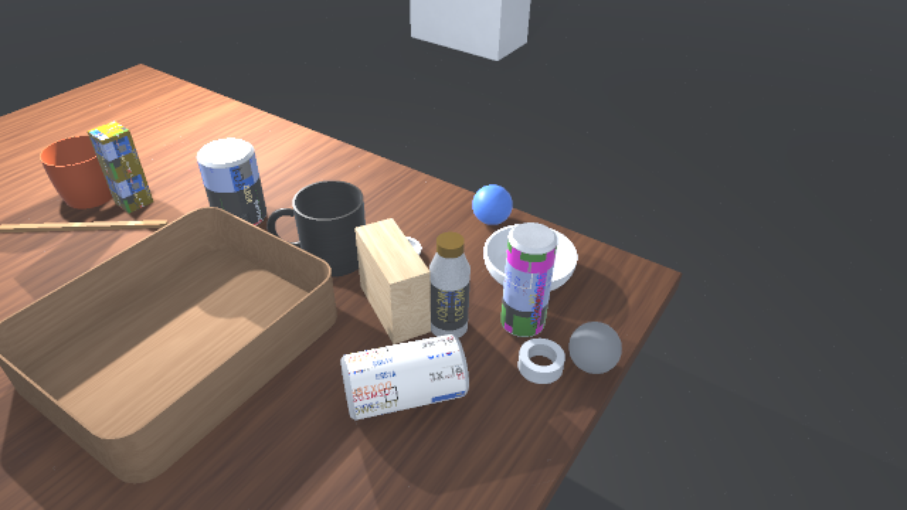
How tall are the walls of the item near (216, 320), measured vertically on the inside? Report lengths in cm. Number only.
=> 6.8
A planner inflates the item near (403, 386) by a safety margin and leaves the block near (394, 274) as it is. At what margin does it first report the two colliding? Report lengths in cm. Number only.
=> 4.3
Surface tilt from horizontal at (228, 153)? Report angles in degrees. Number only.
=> 0
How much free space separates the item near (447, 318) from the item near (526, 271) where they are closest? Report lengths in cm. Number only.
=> 3.9
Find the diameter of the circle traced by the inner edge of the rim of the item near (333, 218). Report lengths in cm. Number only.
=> 8.2
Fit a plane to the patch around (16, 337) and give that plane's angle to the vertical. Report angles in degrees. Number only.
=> 0
